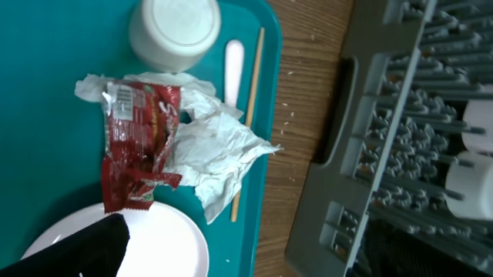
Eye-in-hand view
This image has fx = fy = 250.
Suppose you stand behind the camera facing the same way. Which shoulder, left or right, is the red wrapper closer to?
left
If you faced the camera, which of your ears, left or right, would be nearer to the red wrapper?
right
